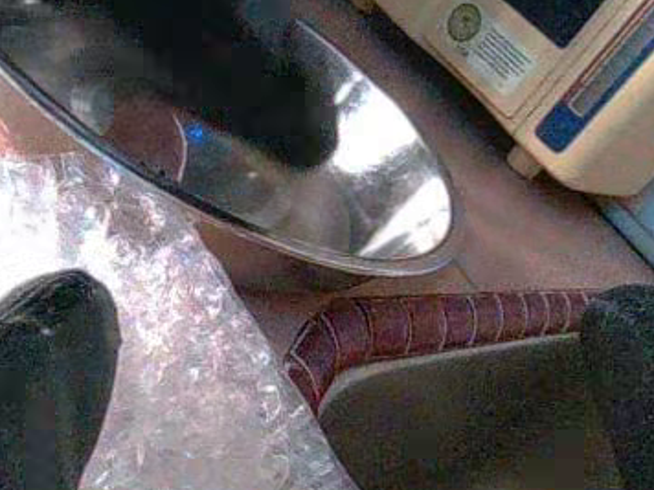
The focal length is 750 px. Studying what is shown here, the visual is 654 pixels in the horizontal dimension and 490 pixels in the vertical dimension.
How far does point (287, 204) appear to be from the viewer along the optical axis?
24.0 cm

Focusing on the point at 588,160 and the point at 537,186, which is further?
the point at 537,186

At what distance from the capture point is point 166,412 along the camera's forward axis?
0.339 feet

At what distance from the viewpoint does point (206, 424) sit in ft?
0.336

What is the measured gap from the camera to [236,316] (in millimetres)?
121

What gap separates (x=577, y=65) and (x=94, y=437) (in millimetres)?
315

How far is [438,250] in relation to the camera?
210 mm

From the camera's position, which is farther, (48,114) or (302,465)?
(48,114)

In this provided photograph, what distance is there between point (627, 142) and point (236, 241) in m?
0.266

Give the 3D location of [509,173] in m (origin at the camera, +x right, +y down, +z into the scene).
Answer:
(0.096, -0.038, 0.394)

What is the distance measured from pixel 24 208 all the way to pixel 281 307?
91mm

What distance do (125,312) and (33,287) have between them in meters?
0.026

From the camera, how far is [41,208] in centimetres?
12.0

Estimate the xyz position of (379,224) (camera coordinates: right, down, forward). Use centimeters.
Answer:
(1.7, -0.7, 25.4)

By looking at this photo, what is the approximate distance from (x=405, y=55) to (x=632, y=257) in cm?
17.2

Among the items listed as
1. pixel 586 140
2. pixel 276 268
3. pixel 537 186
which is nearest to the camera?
pixel 276 268

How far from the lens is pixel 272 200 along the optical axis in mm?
235

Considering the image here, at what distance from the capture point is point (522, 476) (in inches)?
15.29

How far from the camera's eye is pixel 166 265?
122 millimetres

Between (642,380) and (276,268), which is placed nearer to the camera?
(642,380)

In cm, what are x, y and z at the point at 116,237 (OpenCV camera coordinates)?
(-3.6, -0.1, 12.2)

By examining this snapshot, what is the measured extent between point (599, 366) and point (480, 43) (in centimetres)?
30.5

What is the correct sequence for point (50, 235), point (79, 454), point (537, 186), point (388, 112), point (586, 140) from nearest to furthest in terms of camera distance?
point (79, 454)
point (50, 235)
point (388, 112)
point (586, 140)
point (537, 186)
